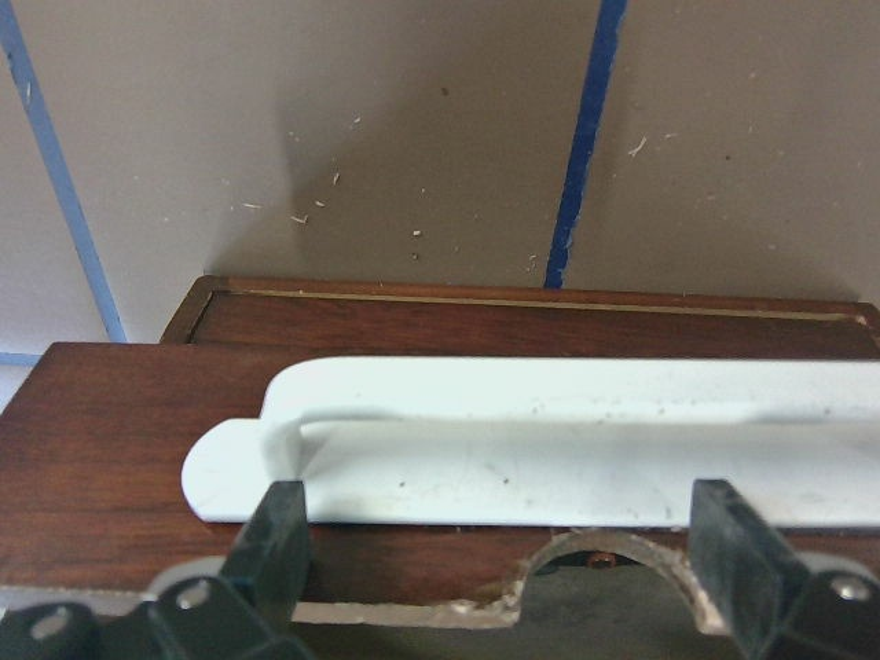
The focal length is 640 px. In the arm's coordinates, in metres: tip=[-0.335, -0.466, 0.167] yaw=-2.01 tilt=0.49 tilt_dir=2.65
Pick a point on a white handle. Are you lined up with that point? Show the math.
White handle: pixel (552, 393)
Going straight down, the gripper lands at: (496, 442)
Offset right in the image ≈ 0.012 m
Offset up in the image ≈ 0.026 m
Image right, in the arm's axes = (cos(yaw), sin(yaw)) = (cos(-2.01), sin(-2.01)) = (-0.425, -0.905)
Image up, in the arm's axes = (-sin(yaw), cos(yaw)) = (0.905, -0.425)
Move = offset right * image right + offset up * image up = 0.012 * (-0.425, -0.905) + 0.026 * (0.905, -0.425) = (0.018, -0.022) m
Goal = tip + move = (-0.335, -0.466) + (0.018, -0.022) = (-0.317, -0.488) m
Length of the move = sqrt(0.018^2 + (-0.022)^2) = 0.028 m
Lined up (within 0.02 m)? 0.028 >= 0.02, so no
